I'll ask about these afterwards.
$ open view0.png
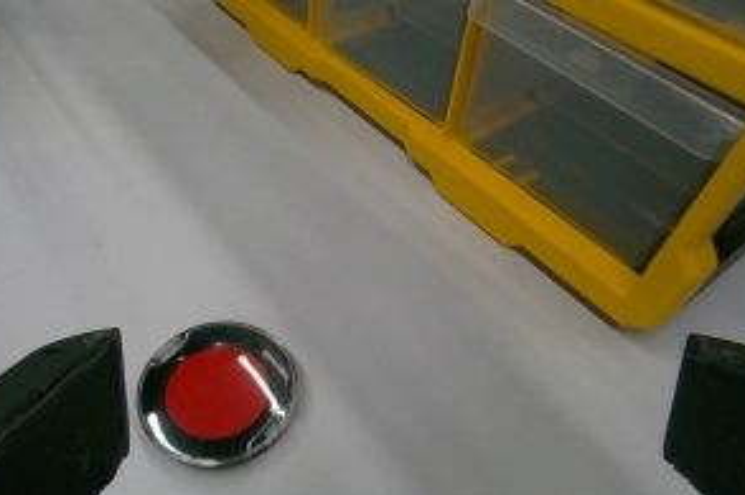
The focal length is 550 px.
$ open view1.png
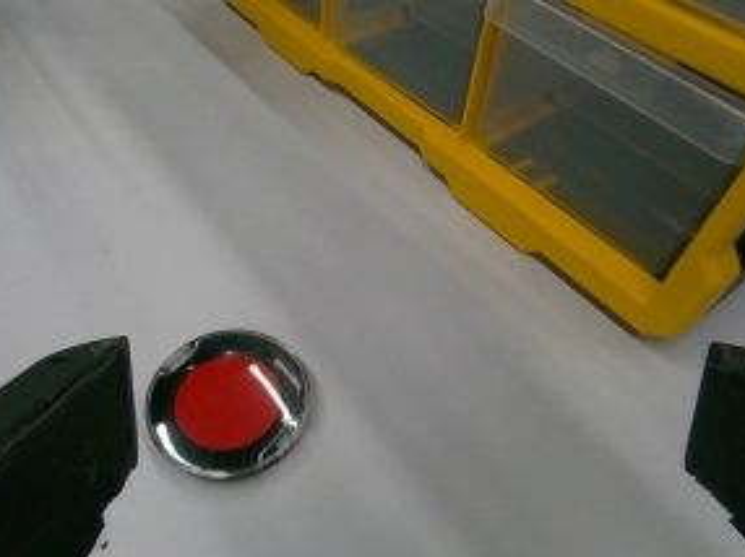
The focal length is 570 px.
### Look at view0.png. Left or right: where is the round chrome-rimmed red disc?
left

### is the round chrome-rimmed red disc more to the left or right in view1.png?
left

